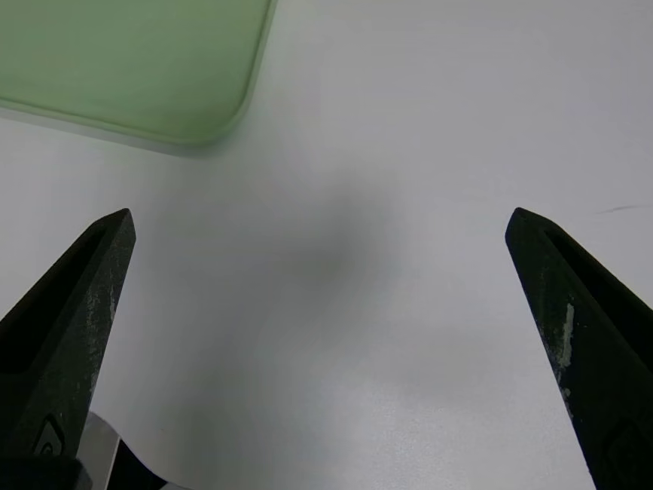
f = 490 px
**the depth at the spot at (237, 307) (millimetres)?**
Around 248 millimeters.

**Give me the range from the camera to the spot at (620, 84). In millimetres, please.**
Close to 273 millimeters.

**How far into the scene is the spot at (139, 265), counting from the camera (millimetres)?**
Approximately 248 millimeters.

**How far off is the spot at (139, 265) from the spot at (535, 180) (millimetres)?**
Somewhere around 210 millimeters.

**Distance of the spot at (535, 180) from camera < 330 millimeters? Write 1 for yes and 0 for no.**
1

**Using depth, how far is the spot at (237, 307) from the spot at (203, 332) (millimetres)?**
It's about 21 millimeters.

